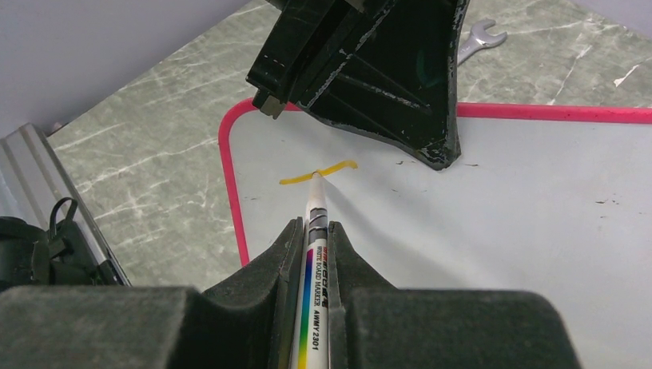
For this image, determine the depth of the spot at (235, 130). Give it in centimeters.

I'd say 18.2 cm.

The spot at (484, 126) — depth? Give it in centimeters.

It's about 15.8 cm away.

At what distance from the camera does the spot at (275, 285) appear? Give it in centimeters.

Somewhere near 8.1 cm.

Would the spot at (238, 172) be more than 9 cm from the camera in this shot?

yes

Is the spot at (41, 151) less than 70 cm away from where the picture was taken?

yes

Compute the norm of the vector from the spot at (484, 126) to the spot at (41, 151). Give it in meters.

I'd say 0.587 m.

